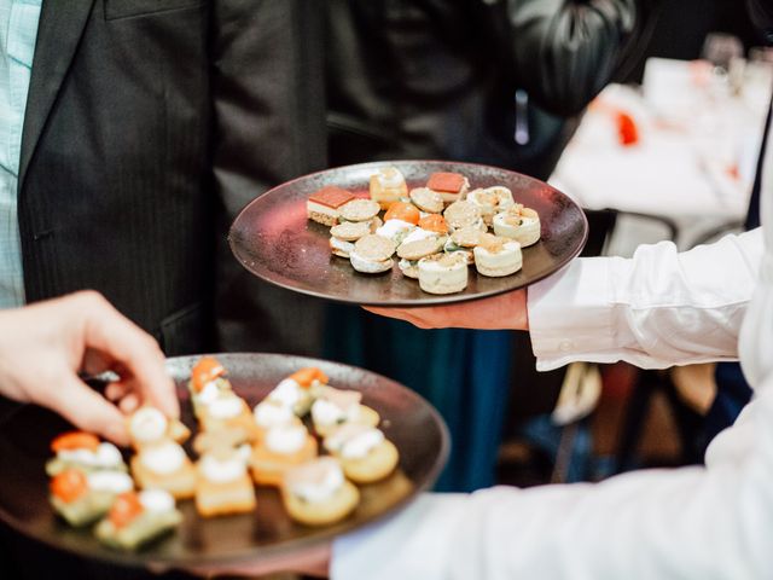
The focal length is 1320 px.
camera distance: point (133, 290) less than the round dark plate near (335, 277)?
no

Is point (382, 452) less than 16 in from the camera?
no

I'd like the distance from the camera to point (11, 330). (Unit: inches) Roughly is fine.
about 36 in

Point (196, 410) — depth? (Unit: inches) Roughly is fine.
about 38 in

